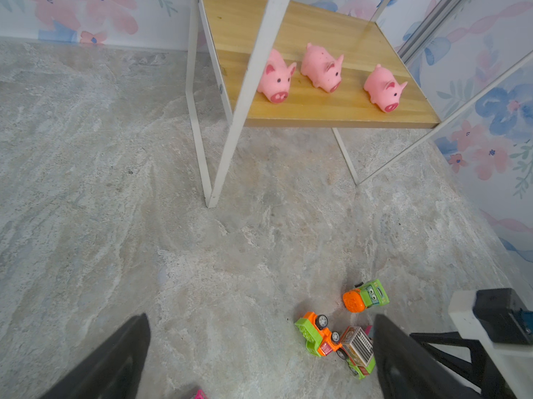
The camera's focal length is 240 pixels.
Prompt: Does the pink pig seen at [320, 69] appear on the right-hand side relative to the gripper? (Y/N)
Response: Y

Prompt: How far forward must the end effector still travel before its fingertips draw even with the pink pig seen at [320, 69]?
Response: 203 mm

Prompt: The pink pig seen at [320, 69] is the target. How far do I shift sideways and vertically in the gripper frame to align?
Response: 65 mm right; 80 mm up

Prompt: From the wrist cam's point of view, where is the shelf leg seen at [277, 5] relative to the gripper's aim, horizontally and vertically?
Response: 12 mm right; 113 mm up

